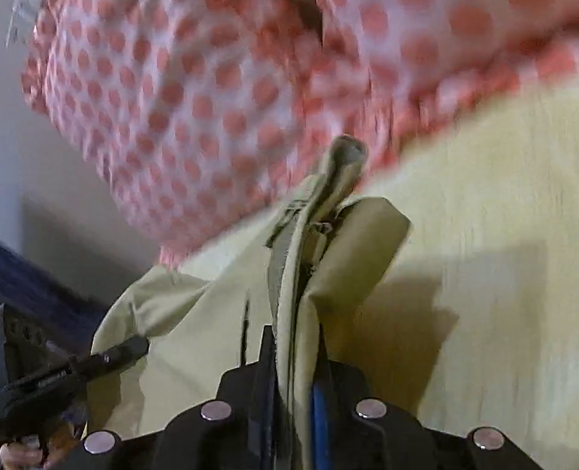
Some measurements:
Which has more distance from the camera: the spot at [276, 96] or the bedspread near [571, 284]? My answer is the spot at [276, 96].
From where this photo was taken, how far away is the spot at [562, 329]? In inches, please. Estimated at 4.5 in.
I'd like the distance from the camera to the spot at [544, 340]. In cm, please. Maybe 11.8 cm.
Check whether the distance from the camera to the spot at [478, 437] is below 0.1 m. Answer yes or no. yes
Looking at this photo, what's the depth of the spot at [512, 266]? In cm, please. Around 15.1 cm.
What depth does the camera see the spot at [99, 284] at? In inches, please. I'd estimate 50.8 in.
